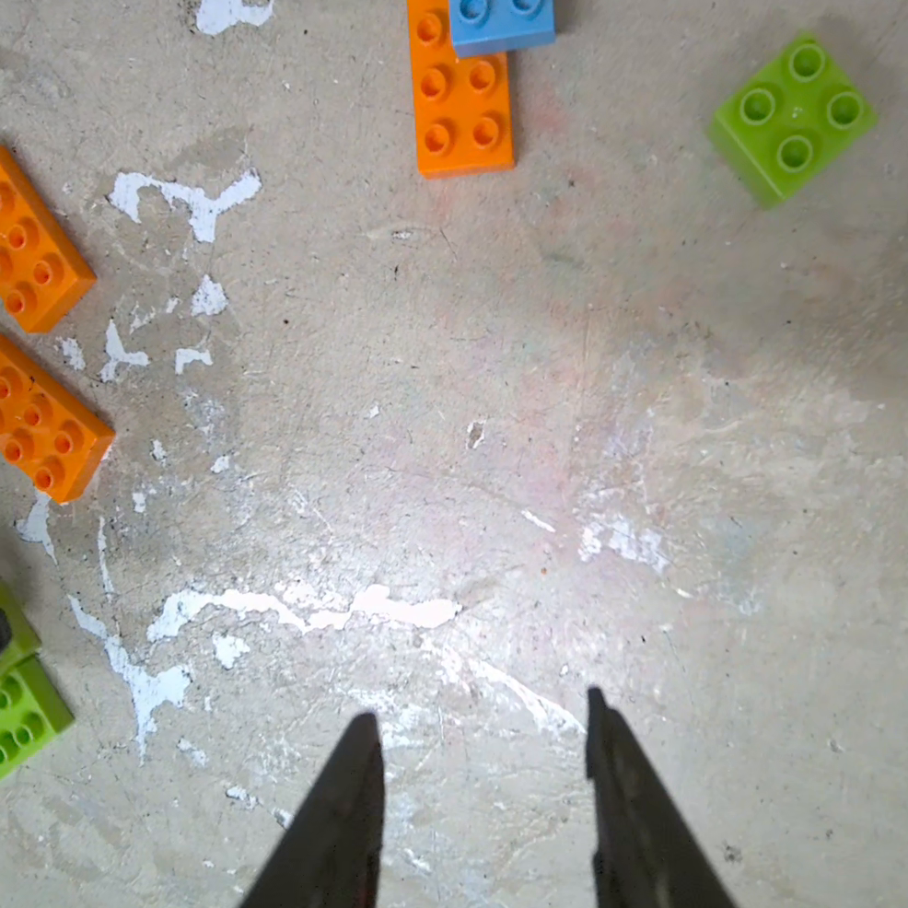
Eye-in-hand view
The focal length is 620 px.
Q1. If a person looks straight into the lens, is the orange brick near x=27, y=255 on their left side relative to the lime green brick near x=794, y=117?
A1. no

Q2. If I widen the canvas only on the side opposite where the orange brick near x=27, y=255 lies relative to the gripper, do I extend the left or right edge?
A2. right

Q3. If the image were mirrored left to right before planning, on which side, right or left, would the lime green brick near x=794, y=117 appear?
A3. left

